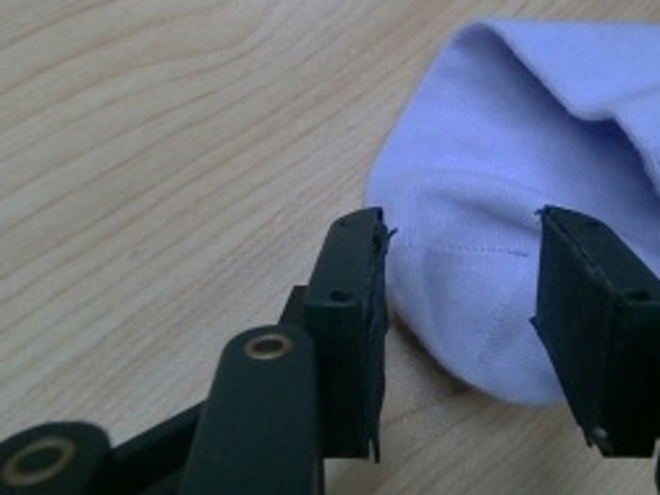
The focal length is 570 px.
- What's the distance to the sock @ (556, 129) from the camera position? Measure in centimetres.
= 13.0
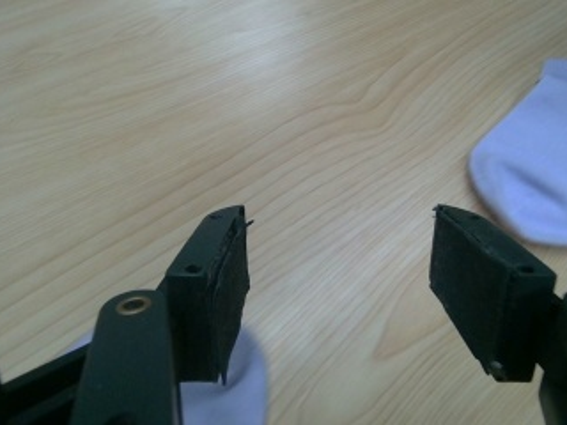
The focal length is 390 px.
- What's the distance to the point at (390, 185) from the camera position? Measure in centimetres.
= 21.4
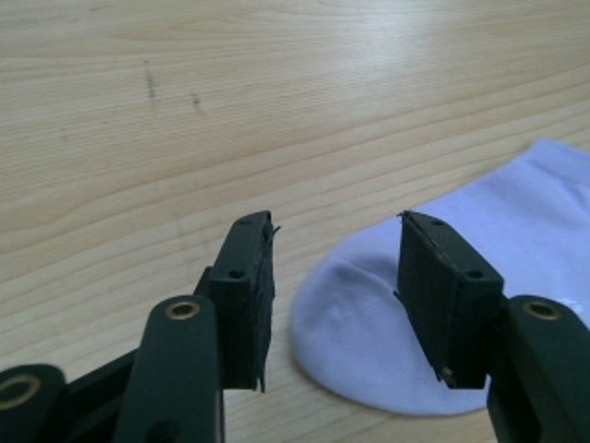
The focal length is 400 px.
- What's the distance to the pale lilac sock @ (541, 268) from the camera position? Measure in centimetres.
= 16.7
